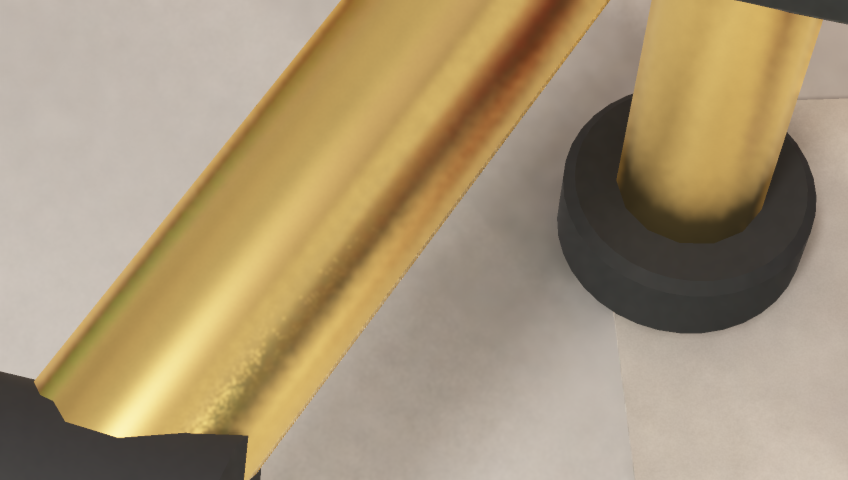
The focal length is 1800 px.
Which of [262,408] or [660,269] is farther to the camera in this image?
[660,269]

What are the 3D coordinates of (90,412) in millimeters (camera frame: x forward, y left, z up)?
(404, 75, -39)

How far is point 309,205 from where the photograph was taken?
0.421 m

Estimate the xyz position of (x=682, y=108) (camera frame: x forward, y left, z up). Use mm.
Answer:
(592, -85, 43)

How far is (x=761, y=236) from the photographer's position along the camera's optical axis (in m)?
0.656

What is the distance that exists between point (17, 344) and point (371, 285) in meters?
0.276

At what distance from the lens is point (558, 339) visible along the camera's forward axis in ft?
2.212

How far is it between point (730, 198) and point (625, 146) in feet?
0.140

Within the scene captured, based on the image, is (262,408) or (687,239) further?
(687,239)

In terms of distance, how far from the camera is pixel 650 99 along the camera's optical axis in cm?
60.4

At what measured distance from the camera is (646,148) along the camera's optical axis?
0.625 meters

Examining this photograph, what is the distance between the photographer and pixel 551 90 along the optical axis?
2.415 feet

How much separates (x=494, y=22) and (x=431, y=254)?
0.260 m

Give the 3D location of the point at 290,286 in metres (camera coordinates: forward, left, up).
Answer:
(0.417, 0.031, -0.011)

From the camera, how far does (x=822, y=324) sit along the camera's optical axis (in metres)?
0.677

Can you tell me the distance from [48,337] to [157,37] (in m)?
0.145

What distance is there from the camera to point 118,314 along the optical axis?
41.7 centimetres

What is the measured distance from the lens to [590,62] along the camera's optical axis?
2.442 feet

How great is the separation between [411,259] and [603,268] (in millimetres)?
226

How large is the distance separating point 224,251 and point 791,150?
320 millimetres
